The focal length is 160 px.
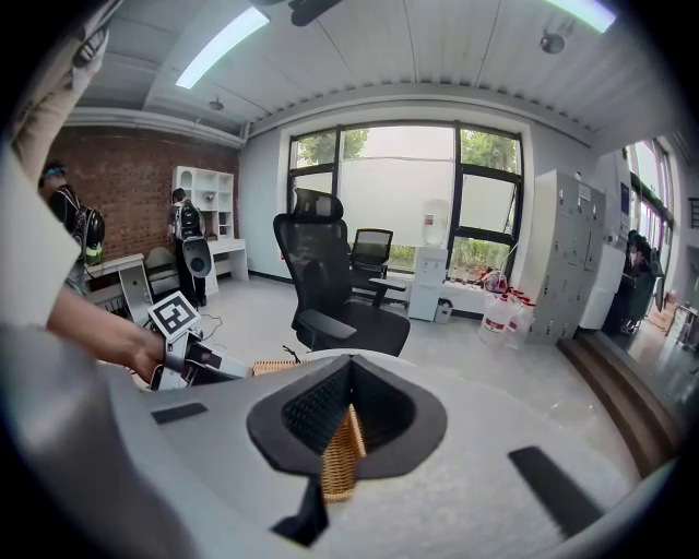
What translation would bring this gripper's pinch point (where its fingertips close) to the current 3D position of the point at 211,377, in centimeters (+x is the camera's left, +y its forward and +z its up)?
(20.2, 7.3, -10.2)

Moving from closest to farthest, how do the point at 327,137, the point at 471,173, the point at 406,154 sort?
the point at 471,173, the point at 406,154, the point at 327,137

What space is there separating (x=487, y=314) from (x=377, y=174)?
226.8 cm

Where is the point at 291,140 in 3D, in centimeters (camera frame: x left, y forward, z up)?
(106.5, 238.6, 239.8)

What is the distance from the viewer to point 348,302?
112.9cm

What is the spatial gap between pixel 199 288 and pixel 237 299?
0.543 m

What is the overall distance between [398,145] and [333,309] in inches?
94.20

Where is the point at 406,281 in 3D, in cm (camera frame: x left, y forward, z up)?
(-71.9, 205.1, -8.9)

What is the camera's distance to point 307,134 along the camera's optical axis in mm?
2284

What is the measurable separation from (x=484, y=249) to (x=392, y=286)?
188.7cm

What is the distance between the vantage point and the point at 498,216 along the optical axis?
1.739 meters

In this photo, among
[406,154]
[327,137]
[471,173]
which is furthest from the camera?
[327,137]

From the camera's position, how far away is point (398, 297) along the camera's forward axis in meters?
2.171

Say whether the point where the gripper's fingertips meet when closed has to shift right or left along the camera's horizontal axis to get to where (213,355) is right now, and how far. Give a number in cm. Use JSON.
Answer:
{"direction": "left", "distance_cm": 19.9}

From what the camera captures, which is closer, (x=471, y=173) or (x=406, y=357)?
(x=406, y=357)

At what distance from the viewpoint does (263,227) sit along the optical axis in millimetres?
2690

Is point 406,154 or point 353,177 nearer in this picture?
point 406,154

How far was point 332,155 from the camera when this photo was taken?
2.295 meters

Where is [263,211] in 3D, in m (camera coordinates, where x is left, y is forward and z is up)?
(1.528, 2.615, 1.109)

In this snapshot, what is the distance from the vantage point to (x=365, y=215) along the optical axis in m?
2.375

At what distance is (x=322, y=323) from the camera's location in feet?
1.839

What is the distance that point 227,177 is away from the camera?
229.0cm

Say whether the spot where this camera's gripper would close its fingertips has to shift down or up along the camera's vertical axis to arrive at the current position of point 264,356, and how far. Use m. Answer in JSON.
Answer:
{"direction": "down", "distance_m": 0.646}

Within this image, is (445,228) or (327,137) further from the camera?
(327,137)

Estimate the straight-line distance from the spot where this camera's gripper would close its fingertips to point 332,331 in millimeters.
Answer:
441

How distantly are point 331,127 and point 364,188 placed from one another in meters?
1.207

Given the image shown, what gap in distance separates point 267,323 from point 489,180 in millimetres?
3307
